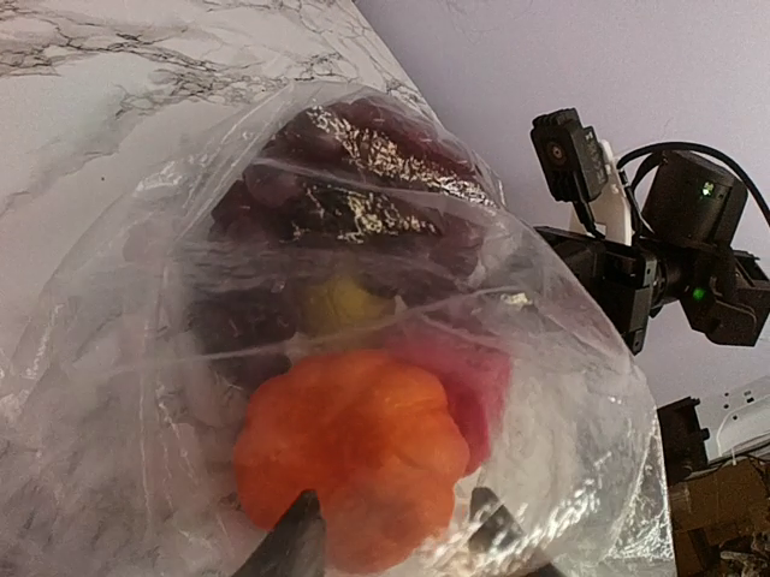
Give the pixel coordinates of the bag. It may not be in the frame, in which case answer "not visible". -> 120,398
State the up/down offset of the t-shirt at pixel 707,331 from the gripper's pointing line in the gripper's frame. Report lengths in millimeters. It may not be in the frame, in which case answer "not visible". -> not visible
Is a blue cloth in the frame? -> No.
